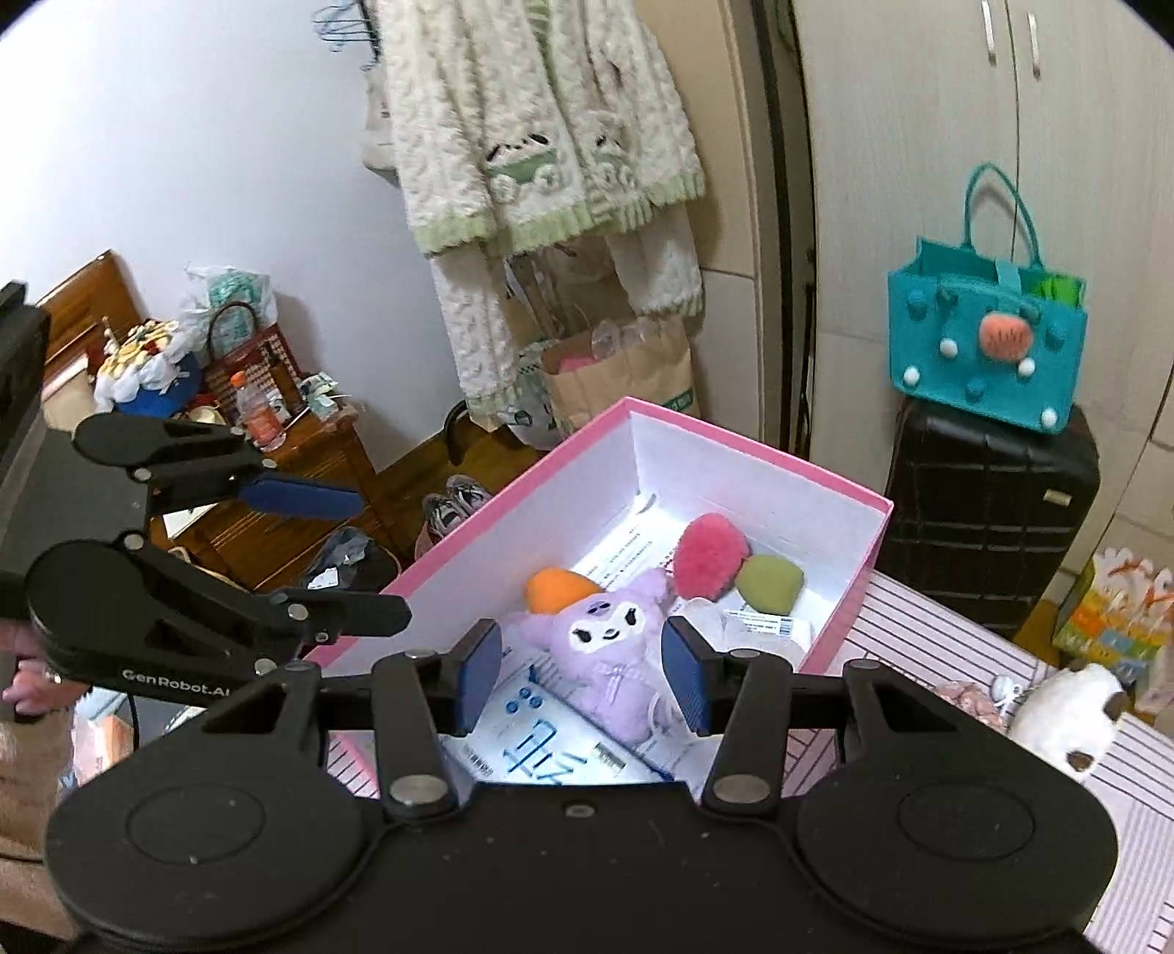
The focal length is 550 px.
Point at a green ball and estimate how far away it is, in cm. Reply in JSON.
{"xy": [771, 580], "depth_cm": 34.5}
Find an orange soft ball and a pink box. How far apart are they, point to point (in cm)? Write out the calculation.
Orange soft ball: at (560, 589), depth ≈ 37.0 cm
Pink box: at (749, 452), depth ≈ 33.6 cm
Difference across the image ≈ 15.1 cm
Depth difference = 37.0 - 33.6 = 3.4 cm
Straight-line distance = sqrt(difference across the image^2 + depth difference^2) = sqrt(15.1^2 + 3.4^2) = 15.5 cm
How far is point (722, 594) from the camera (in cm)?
37.9
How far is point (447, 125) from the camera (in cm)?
64.4
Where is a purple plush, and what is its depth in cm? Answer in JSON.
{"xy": [610, 646], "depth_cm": 32.8}
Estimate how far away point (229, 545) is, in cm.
95.6
